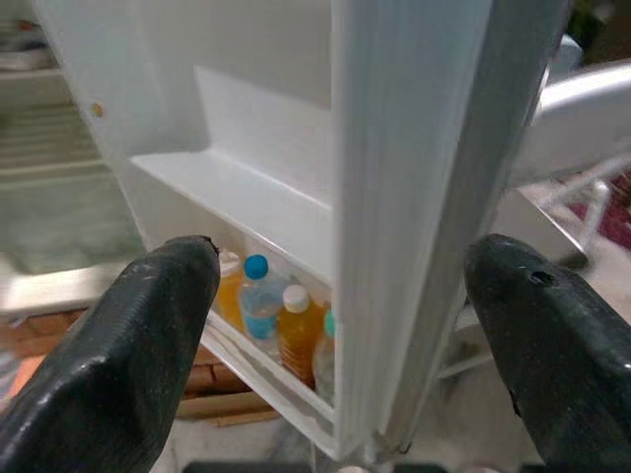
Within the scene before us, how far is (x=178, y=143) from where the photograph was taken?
19.08 inches

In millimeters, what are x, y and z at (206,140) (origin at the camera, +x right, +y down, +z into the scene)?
(-127, -109, 456)

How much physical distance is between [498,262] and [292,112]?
0.938ft

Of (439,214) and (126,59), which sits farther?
(126,59)

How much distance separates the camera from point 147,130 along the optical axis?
0.475m

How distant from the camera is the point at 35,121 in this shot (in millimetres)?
862

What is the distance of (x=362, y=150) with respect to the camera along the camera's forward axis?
217 mm

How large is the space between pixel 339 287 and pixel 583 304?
222 millimetres

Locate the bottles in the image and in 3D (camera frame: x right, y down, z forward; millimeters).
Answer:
[281, 321], at (-46, 108, 506)

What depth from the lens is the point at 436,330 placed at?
0.367 meters

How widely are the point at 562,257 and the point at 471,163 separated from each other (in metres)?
0.472

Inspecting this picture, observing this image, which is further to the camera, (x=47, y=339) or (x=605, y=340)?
(x=47, y=339)

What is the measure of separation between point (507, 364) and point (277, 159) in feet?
1.113

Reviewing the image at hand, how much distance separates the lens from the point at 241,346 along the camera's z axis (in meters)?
0.586

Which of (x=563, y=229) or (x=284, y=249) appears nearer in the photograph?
(x=284, y=249)

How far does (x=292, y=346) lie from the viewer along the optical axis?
505 mm

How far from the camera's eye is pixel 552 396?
70 millimetres

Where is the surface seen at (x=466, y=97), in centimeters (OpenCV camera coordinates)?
(8.2, -7.6, 22.0)
